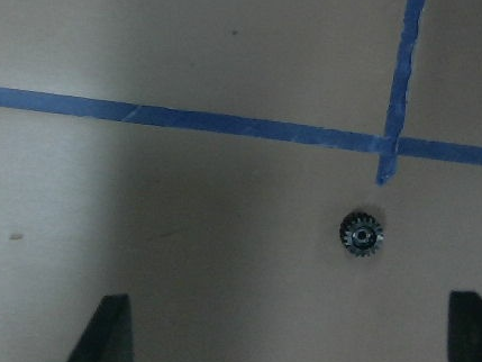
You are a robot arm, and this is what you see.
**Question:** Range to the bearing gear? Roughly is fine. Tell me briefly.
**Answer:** About 28cm.

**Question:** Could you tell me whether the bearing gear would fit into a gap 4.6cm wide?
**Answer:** Yes.

